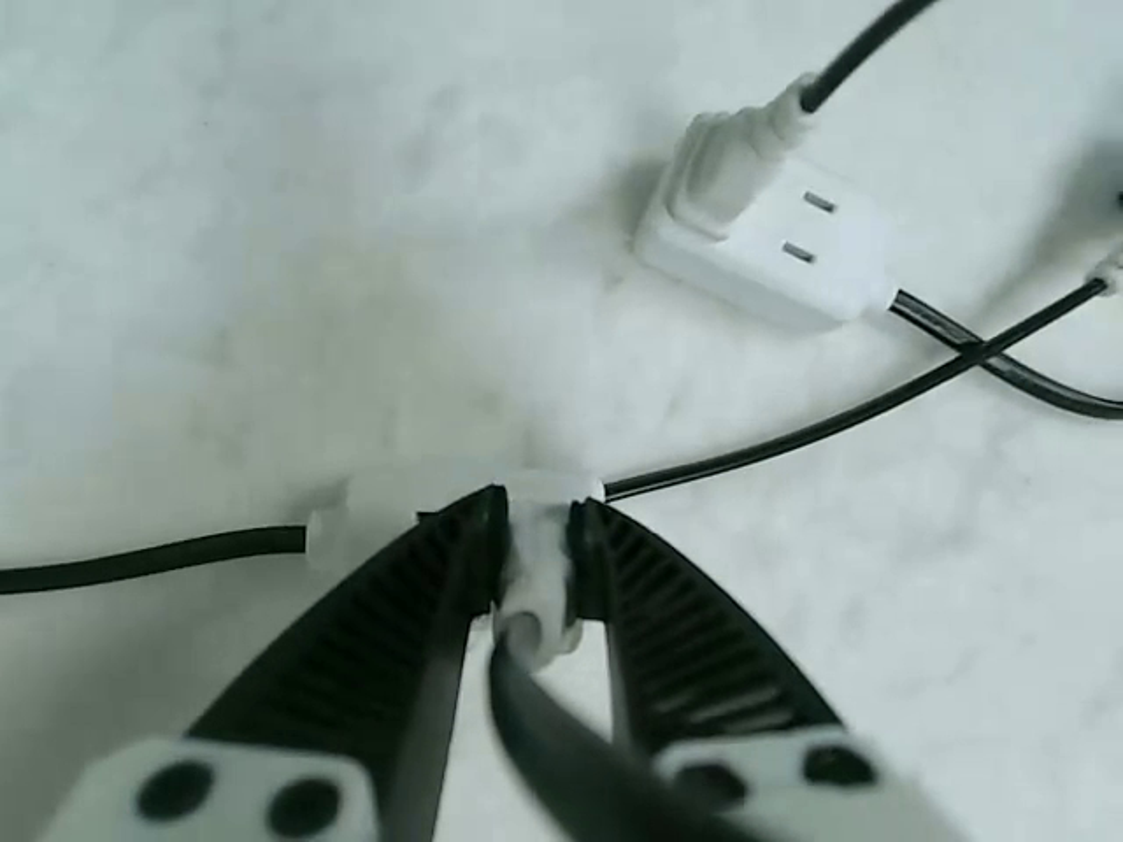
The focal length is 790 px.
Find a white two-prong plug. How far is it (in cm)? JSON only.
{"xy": [746, 223], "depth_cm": 17.5}
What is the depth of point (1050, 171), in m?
0.198
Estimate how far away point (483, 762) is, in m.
0.165
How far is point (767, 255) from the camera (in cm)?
17.5
